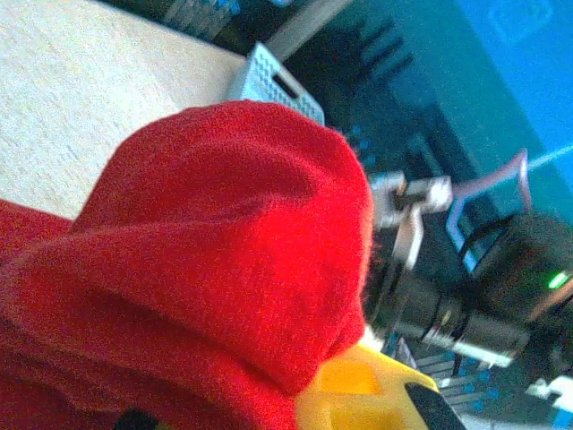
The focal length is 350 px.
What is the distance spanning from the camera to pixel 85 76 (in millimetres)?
435

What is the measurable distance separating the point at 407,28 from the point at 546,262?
24.57 inches

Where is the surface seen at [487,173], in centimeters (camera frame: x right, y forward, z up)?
(37.9, 65.2, 7.8)

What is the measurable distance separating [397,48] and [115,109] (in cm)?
55.5

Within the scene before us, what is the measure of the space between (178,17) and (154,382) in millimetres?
712

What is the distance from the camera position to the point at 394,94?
2.371 feet

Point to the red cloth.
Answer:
(216, 252)

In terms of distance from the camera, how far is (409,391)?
60mm

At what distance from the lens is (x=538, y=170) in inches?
24.02

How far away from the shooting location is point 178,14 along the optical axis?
62.6 cm

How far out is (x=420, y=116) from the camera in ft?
2.299

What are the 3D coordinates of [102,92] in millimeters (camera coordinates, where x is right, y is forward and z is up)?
(-236, 444, 157)

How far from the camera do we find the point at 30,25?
408 mm

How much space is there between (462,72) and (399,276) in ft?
1.865

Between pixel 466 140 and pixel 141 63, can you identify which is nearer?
pixel 141 63

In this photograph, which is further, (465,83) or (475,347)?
(465,83)

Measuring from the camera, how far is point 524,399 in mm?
668

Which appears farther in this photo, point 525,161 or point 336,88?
point 336,88
